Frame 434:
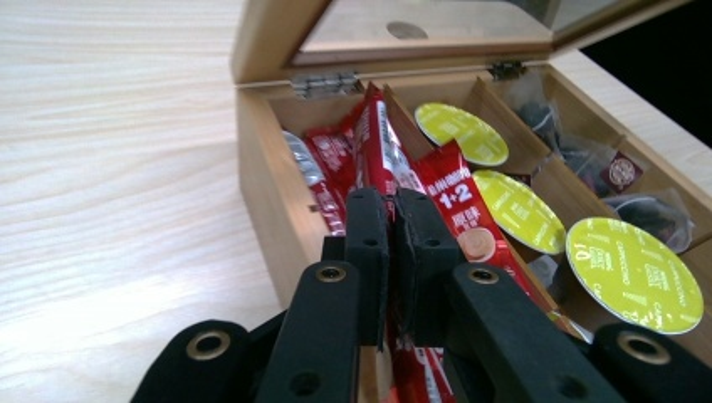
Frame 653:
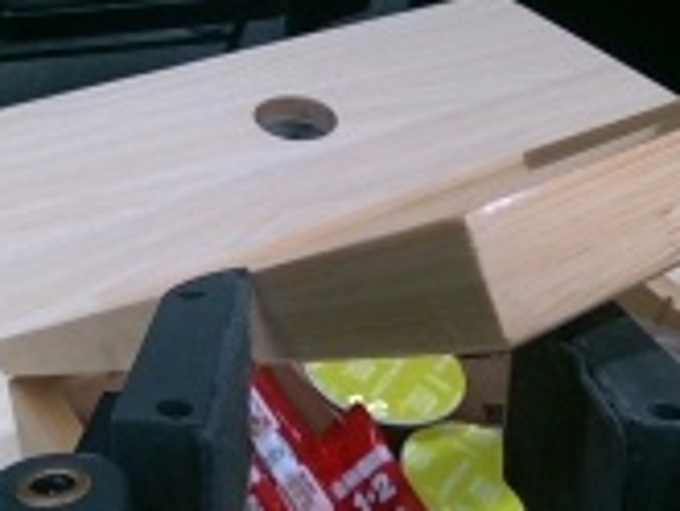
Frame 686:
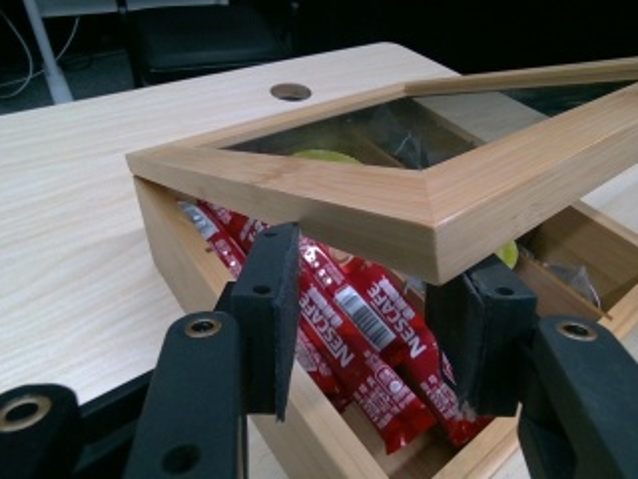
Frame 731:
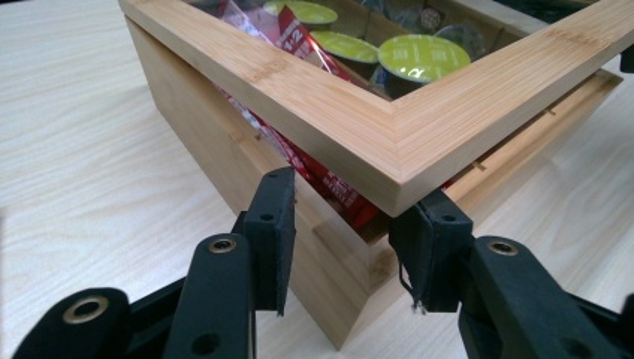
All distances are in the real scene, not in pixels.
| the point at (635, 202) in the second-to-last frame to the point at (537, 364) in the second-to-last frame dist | 43.6 centimeters |
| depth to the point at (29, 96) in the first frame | 24.3 centimeters |
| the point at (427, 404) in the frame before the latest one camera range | 19.3 centimeters |
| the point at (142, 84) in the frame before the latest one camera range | 112.7 centimeters |
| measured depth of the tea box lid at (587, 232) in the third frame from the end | 8.7 centimeters |
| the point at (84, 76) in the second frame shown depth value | 177.1 centimeters |
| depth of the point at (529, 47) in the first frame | 23.6 centimeters |
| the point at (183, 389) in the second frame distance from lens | 7.8 centimeters |
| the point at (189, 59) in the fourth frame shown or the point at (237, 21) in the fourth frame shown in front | the point at (189, 59) in the fourth frame shown |
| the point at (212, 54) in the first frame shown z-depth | 31.5 centimeters |
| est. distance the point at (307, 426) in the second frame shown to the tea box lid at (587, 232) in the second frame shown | 19.2 centimeters |
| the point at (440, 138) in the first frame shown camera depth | 18.0 centimeters |
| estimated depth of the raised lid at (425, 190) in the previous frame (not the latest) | 8.9 centimeters |
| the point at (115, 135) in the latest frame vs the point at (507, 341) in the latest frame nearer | the point at (507, 341) in the latest frame |
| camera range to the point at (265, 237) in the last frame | 7.3 centimeters |
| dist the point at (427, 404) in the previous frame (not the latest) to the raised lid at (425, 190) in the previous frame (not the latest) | 13.6 centimeters |
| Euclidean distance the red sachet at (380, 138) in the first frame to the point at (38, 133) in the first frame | 23.1 centimeters |
